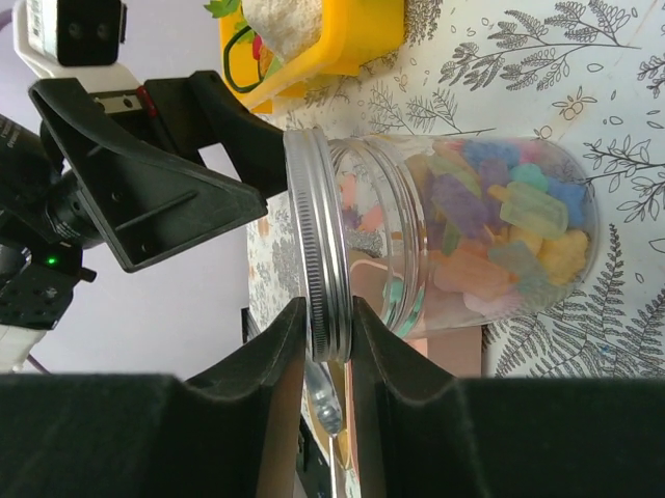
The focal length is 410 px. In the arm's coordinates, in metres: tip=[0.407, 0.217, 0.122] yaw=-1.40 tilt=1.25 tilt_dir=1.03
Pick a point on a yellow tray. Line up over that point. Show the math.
Yellow tray: pixel (361, 30)
Spot straight below the gripper: (542, 274)
Offset right in the picture ≈ -0.112 m
Offset up in the picture ≈ 0.132 m
Picture right, in the arm's axes = (cos(yaw), sin(yaw)) = (cos(-1.40), sin(-1.40)) = (0.170, -0.985)
Picture up, in the arm's axes = (-sin(yaw), cos(yaw)) = (0.985, 0.170)
Move = offset right · picture right + offset up · picture up = -0.112 · (0.170, -0.985) + 0.132 · (0.985, 0.170) = (0.111, 0.133) m
Target = tip + move = (0.407, 0.217) + (0.111, 0.133) = (0.518, 0.350) m
Distance to move = √(0.111² + 0.133²) = 0.173 m
Lined up before the move (within 0.02 m)? 0.173 ≥ 0.02, so no
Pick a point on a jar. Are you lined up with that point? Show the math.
Jar: pixel (455, 232)
Spot straight below the gripper: (542, 274)
Offset right in the picture ≈ 0.019 m, ignoring height (the point only appears left of the landing spot because of the viewpoint)
Offset up in the picture ≈ 0.027 m
Picture right, in the arm's axes = (cos(yaw), sin(yaw)) = (cos(-1.40), sin(-1.40)) = (0.170, -0.985)
Picture up, in the arm's axes = (-sin(yaw), cos(yaw)) = (0.985, 0.170)
Move = offset right · picture right + offset up · picture up = 0.019 · (0.170, -0.985) + 0.027 · (0.985, 0.170) = (0.030, -0.014) m
Target = tip + move = (0.407, 0.217) + (0.030, -0.014) = (0.437, 0.203) m
Distance to move = √(0.030² + (-0.014)²) = 0.033 m
Lined up (within 0.02 m)? 0.033 ≥ 0.02, so no
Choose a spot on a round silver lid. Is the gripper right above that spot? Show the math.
Round silver lid: pixel (313, 186)
Spot straight below the gripper: (542, 274)
Offset right in the picture ≈ 0.013 m, ignoring height (the point only appears left of the landing spot because of the viewpoint)
Offset up in the picture ≈ 0.043 m
Picture right, in the arm's axes = (cos(yaw), sin(yaw)) = (cos(-1.40), sin(-1.40)) = (0.170, -0.985)
Picture up, in the arm's axes = (-sin(yaw), cos(yaw)) = (0.985, 0.170)
Move = offset right · picture right + offset up · picture up = 0.013 · (0.170, -0.985) + 0.043 · (0.985, 0.170) = (0.045, -0.005) m
Target = tip + move = (0.407, 0.217) + (0.045, -0.005) = (0.452, 0.212) m
Distance to move = √(0.045² + (-0.005)²) = 0.045 m
Lined up (within 0.02 m)? 0.045 ≥ 0.02, so no
